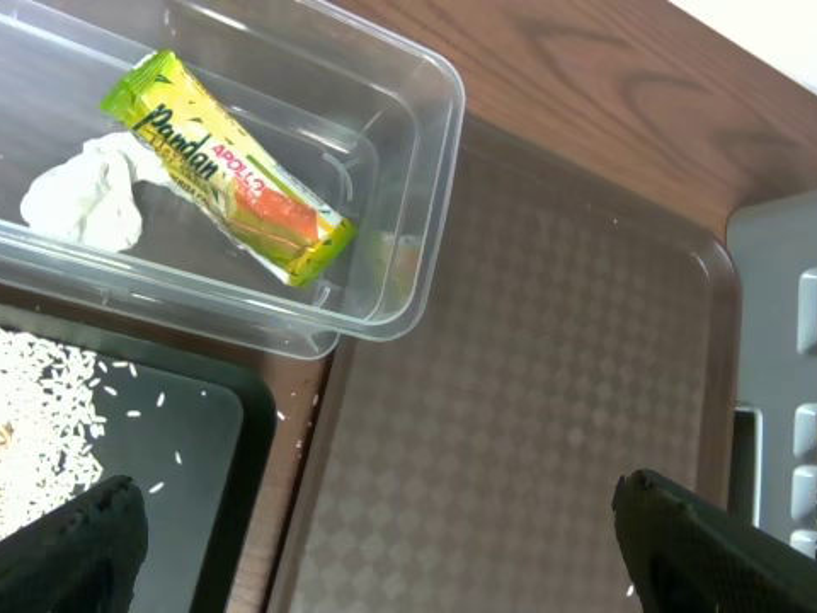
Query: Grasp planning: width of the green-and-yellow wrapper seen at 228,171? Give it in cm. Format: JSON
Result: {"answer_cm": 4.5}
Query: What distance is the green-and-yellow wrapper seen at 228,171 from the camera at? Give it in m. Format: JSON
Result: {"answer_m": 0.288}
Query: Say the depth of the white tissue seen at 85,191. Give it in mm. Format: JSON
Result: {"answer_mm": 248}
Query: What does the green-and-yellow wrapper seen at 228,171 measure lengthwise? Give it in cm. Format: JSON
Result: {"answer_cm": 13.5}
